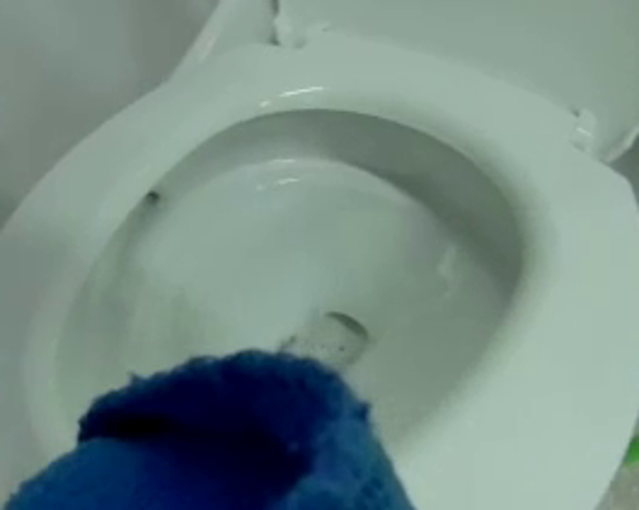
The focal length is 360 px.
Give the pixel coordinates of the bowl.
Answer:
[303,267]

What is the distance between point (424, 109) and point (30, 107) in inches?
21.76

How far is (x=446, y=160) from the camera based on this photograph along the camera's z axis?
298mm

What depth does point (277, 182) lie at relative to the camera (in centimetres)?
36.4

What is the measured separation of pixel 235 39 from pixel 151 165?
0.627ft

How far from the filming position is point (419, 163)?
1.054 feet

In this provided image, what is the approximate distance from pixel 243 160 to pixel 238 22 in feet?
0.49

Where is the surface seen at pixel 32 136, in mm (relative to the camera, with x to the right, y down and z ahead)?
(-437, -219, 487)

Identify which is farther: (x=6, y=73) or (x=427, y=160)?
(x=6, y=73)

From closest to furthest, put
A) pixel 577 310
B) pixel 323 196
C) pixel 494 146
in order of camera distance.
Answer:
1. pixel 577 310
2. pixel 494 146
3. pixel 323 196

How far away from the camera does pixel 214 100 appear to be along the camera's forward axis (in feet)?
0.93

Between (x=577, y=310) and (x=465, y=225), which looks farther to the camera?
(x=465, y=225)

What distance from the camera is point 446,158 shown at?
0.966ft

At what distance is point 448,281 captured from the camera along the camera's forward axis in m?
0.35

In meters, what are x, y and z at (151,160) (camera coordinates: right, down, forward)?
(-0.116, -0.072, 0.249)

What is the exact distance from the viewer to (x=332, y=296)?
16.91 inches

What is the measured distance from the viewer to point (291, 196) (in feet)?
1.23
